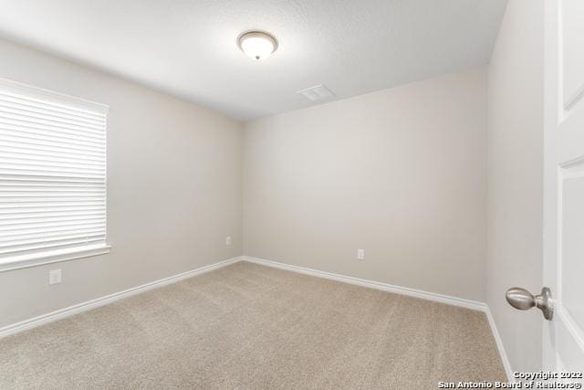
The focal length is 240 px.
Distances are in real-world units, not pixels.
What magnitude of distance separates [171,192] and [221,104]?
1.42 m

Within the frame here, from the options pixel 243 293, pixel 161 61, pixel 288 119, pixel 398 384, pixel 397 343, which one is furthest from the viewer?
pixel 288 119

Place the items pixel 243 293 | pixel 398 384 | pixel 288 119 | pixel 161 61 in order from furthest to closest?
pixel 288 119, pixel 243 293, pixel 161 61, pixel 398 384

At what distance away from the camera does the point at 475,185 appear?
242 cm

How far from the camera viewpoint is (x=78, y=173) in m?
2.39

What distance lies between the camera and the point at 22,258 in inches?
80.7

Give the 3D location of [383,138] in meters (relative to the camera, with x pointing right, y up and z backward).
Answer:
(1.12, 0.69, -2.94)

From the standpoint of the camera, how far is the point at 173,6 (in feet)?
5.46

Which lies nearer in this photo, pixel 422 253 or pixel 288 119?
pixel 422 253

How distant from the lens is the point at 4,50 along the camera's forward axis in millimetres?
1970

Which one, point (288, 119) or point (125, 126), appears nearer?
point (125, 126)

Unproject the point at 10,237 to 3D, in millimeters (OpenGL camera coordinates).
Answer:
(-2372, -354, -2023)

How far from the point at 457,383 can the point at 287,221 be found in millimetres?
2619

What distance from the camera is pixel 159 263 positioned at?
3.04 m

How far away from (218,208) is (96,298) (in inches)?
70.8

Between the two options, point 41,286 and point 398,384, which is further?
point 41,286

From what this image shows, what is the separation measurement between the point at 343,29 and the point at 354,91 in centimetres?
117

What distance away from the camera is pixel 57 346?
184cm

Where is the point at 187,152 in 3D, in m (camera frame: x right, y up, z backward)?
(-1.45, 0.60, -3.34)

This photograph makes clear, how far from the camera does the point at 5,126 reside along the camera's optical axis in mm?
1988

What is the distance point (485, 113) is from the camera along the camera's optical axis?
2.37m

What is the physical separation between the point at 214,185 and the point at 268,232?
114cm

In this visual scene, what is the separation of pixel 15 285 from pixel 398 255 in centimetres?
370
